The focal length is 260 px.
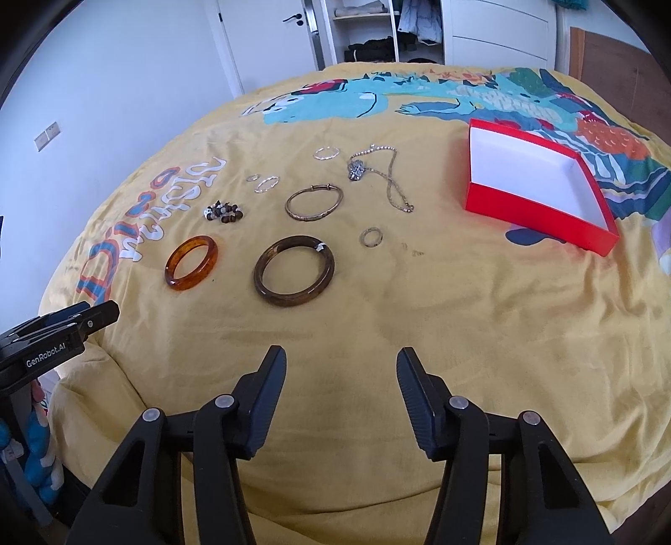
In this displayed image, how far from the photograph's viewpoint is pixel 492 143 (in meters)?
0.315

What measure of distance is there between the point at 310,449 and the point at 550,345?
0.195 m

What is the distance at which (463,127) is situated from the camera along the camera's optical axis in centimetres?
36.3

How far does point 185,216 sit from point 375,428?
0.368 meters

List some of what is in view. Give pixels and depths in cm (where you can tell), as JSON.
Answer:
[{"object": "bead bracelet", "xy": [224, 212]}, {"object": "small ring", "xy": [371, 236]}, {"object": "empty red box", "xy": [541, 184], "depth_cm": 26.3}, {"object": "chain necklace", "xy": [386, 176]}, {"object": "dark brown bangle", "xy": [294, 270]}, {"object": "amber bangle", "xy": [191, 262]}]

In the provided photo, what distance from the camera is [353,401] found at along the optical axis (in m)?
0.161

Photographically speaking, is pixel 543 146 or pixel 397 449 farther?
pixel 543 146

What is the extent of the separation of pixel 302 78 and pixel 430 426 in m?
1.283

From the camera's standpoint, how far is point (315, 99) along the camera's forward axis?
0.577 metres

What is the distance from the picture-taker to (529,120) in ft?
1.263

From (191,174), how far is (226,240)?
0.276m

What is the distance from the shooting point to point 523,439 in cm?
5.2

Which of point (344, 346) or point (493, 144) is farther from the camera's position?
point (493, 144)

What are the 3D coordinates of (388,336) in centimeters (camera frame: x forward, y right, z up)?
(18.6, 3.5, -3.7)

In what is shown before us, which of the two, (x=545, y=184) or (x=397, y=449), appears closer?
(x=397, y=449)

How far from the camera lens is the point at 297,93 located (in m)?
0.674

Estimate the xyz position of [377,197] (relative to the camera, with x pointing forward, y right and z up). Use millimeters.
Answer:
(286, 41, 103)

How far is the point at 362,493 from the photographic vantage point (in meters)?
0.126
